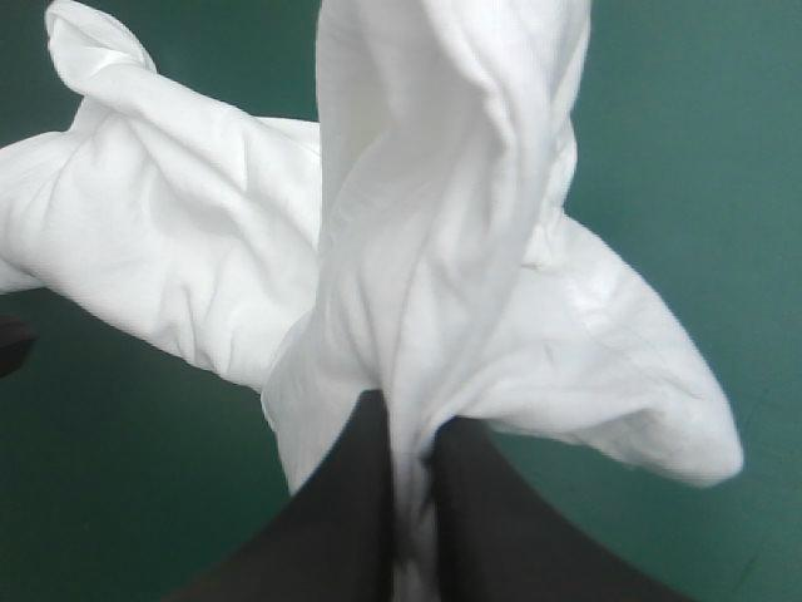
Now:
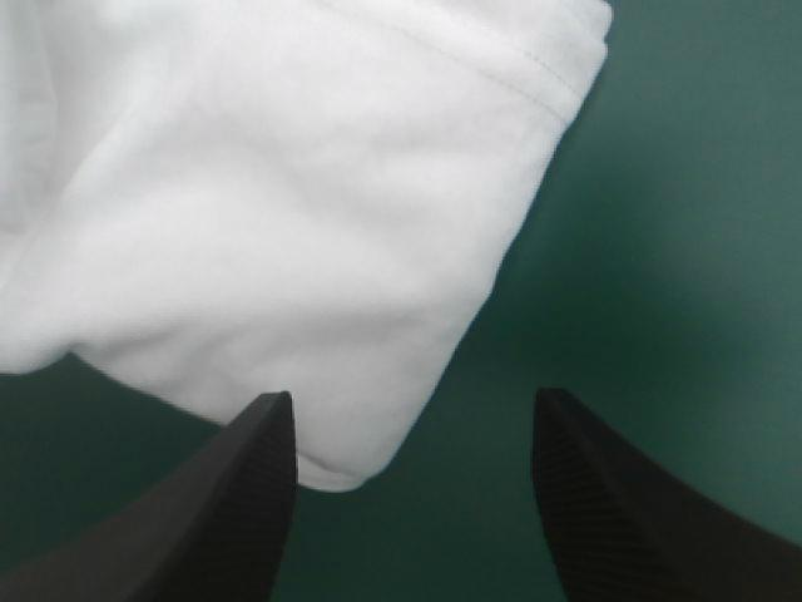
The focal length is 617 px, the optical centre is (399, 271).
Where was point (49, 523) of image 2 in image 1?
[103, 477]
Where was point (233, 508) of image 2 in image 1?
on the gripper
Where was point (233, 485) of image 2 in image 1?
on the gripper
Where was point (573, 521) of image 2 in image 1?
on the gripper
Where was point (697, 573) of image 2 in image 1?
on the gripper
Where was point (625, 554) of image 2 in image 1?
on the gripper
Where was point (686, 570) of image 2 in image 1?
on the gripper
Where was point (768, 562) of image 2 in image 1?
on the gripper
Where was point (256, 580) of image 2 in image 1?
on the gripper
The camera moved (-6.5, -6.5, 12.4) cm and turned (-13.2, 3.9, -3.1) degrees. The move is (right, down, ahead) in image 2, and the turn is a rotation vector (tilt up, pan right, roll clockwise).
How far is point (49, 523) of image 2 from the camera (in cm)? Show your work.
Same point in image 1: (103, 477)
Lens distortion: small
Without the rotation = (103, 477) rotated by (13.2, -3.9, 3.1) degrees = (58, 315)
Disparity in y = 315 − 523 = -208 px
Pixels from centre = 315 − 271 = 44 px
Depth = (focal length × move down − pixels from centre × move ahead) ÷ disparity = (617 × (-6.5) − 44 × 12.4) ÷ (-208) = (-4010.5 − 545.6) ÷ (-208) = -4556.1 ÷ (-208) = 21.9 cm
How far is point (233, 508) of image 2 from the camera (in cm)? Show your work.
Same point in image 1: it moves with the camera, so can't triangulate
Depth by eye ≈ 8.6 cm
